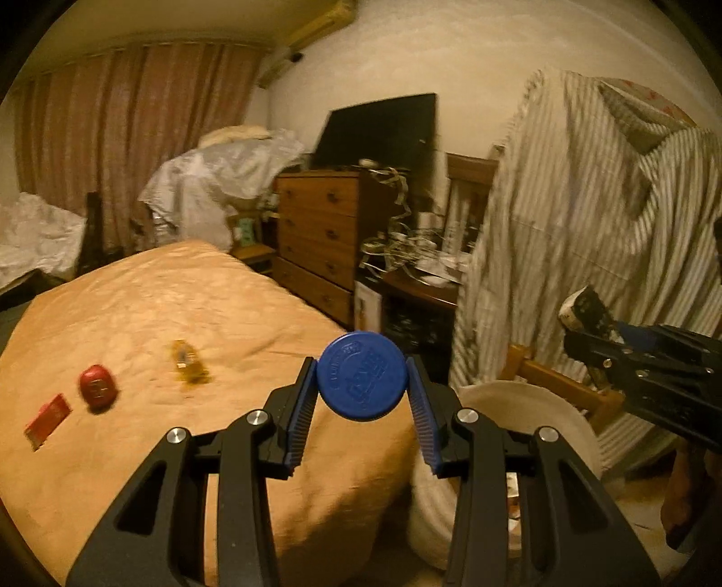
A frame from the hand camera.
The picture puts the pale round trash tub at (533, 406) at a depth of 34.9 cm.
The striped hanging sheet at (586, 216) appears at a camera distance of 54.1 cm.
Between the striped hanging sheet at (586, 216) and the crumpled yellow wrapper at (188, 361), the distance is 95.3 cm.
